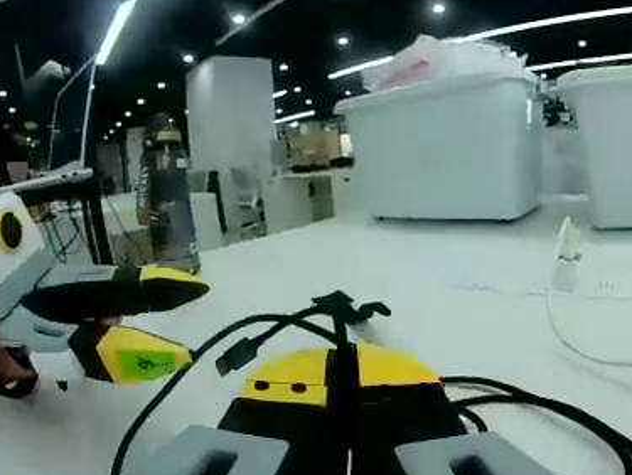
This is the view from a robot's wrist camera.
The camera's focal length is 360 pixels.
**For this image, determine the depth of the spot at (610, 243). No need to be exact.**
Close to 0.37 m.

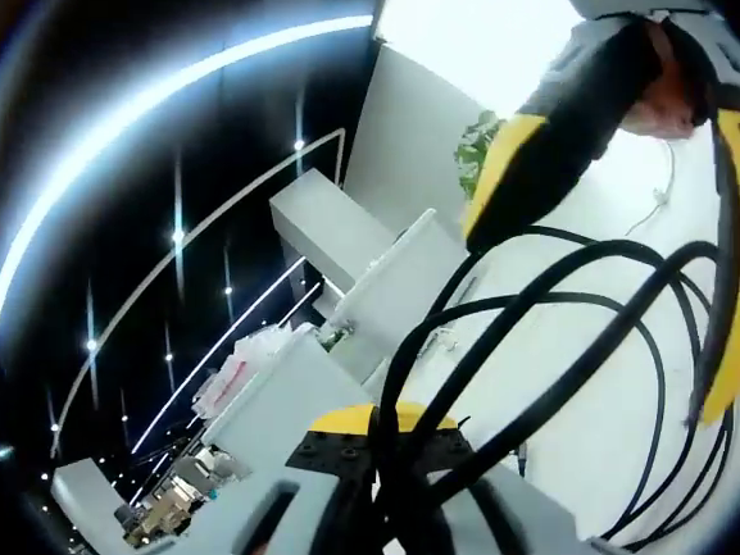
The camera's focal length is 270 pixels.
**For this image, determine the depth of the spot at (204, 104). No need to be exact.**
Close to 1.56 m.

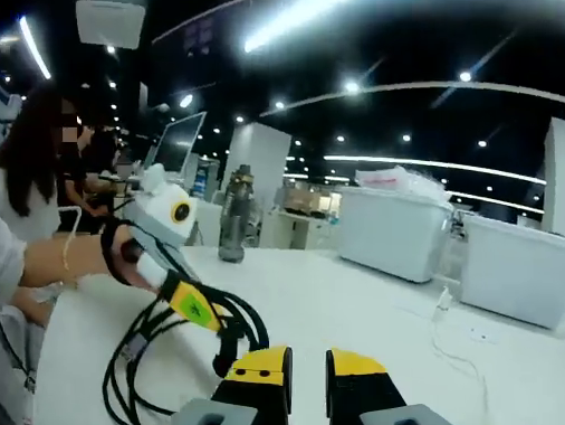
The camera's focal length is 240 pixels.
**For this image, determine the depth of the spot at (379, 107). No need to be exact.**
Close to 3.62 m.

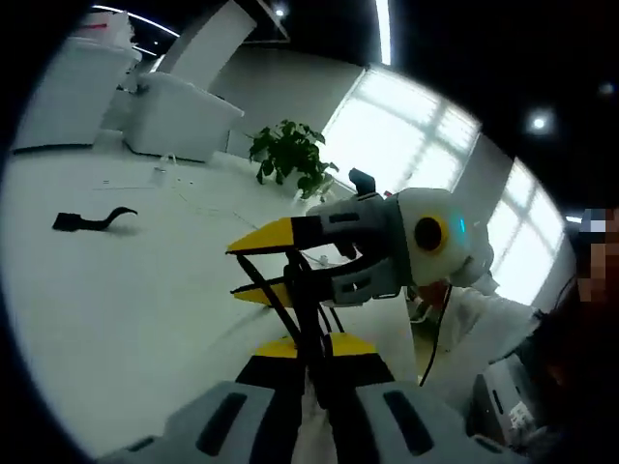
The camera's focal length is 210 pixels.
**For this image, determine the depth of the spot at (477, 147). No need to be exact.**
Close to 1.84 m.

